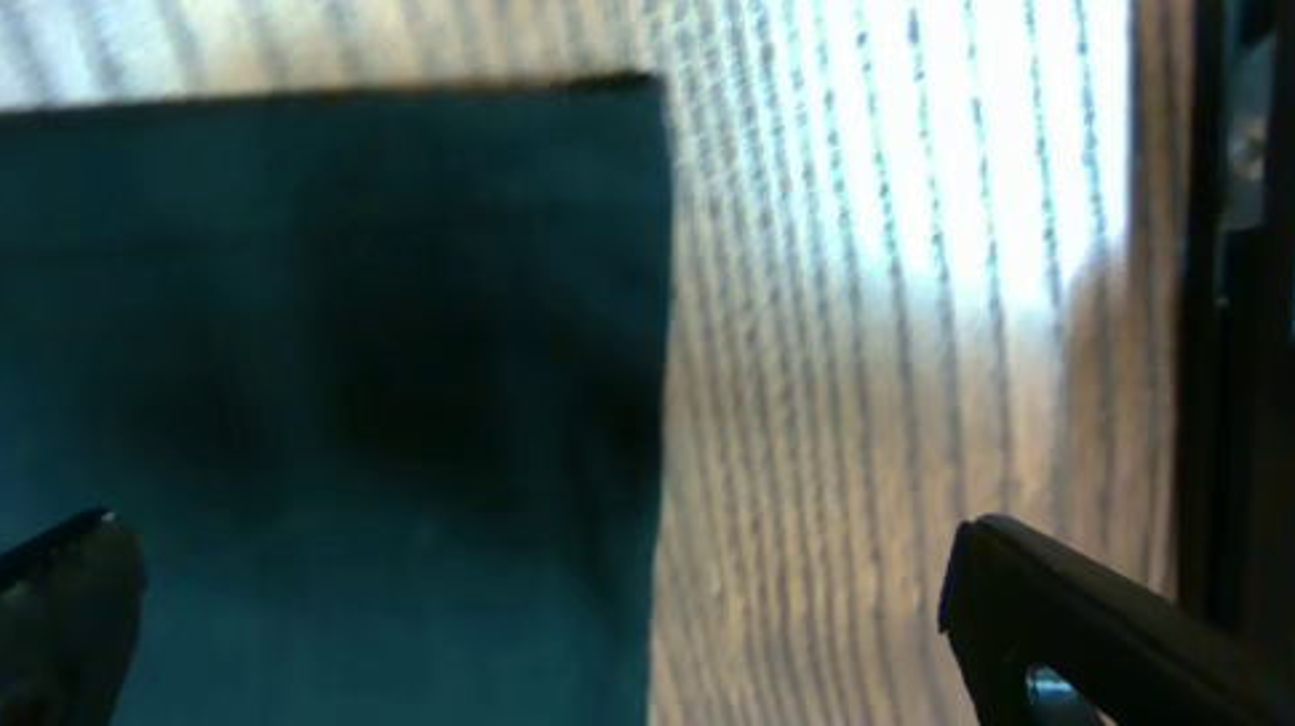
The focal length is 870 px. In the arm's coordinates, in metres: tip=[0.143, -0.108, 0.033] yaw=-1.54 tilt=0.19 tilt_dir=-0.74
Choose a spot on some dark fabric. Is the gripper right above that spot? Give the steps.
Dark fabric: pixel (268, 321)
Spot straight below the gripper: (508, 389)
Gap right in the picture ≈ -0.036 m
Gap up in the picture ≈ 0.013 m
Picture right, in the arm's axes = (cos(yaw), sin(yaw)) = (cos(-1.54), sin(-1.54)) = (0.031, -1.000)
Picture up, in the arm's axes = (-sin(yaw), cos(yaw)) = (1.000, 0.031)
Move = gap right × picture right + gap up × picture up = -0.036 × (0.031, -1.000) + 0.013 × (1.000, 0.031) = (0.012, 0.036) m
Target = tip + move = (0.143, -0.108) + (0.012, 0.036) = (0.155, -0.072) m
Length of the move = √(0.012² + 0.036²) = 0.038 m
Lined up (within 0.02 m)? 0.038 ≥ 0.02, so no
